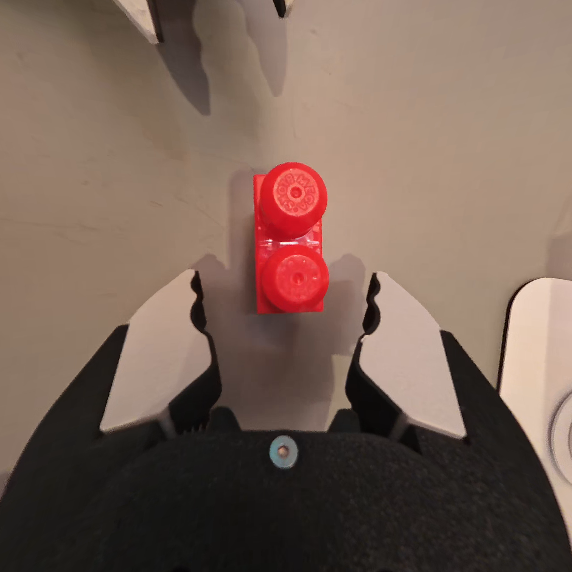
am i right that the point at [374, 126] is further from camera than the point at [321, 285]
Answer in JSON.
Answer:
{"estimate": true}
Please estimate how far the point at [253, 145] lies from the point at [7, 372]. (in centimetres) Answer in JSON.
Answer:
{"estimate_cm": 21.6}
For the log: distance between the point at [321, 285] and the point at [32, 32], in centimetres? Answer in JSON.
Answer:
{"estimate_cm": 24.1}
